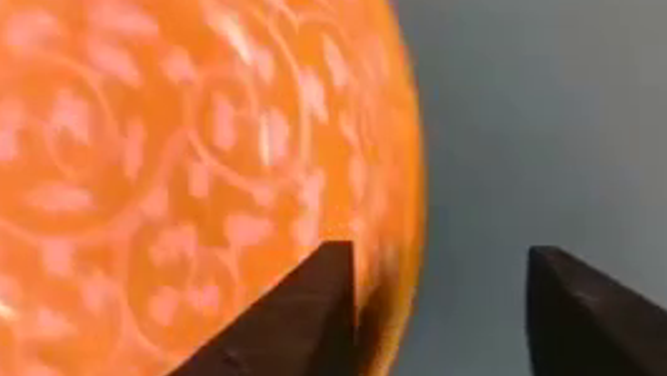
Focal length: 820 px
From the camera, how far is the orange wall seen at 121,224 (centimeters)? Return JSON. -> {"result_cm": 13.6}
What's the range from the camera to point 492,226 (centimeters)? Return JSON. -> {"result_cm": 14.8}
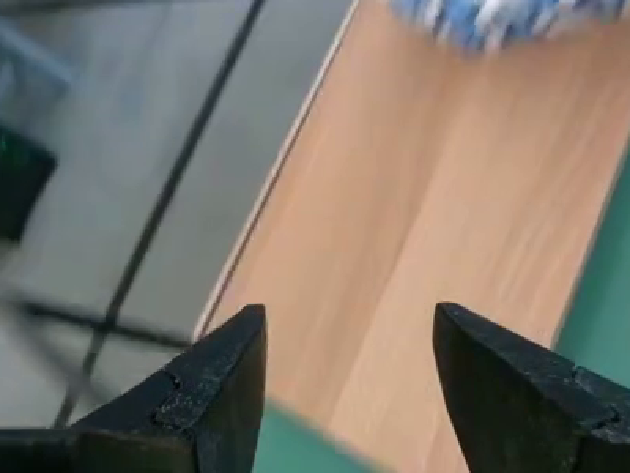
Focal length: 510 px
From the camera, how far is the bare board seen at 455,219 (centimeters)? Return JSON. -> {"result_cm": 27.5}
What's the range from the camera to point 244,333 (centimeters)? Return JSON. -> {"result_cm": 8.8}
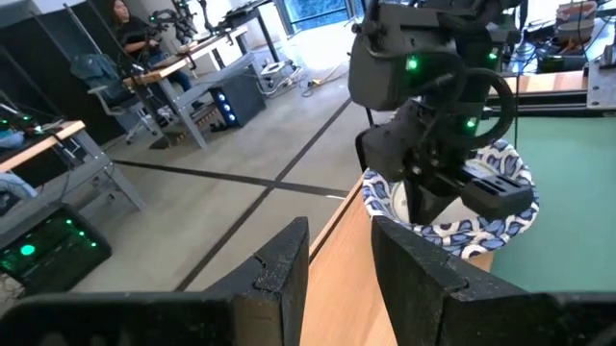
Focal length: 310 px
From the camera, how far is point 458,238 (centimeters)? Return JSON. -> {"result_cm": 29.1}
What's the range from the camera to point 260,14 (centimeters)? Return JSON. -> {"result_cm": 358.1}
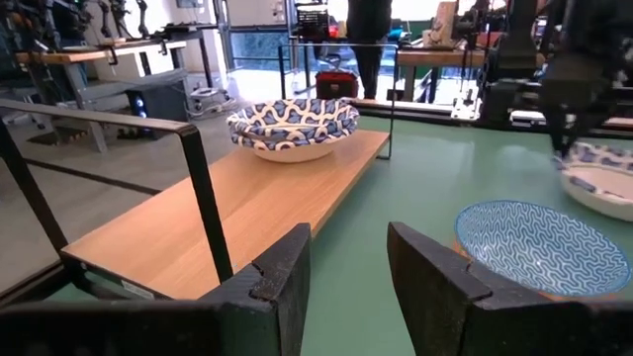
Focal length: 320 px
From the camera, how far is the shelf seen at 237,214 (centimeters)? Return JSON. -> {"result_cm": 33.9}
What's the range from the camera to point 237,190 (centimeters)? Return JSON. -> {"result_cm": 38.4}
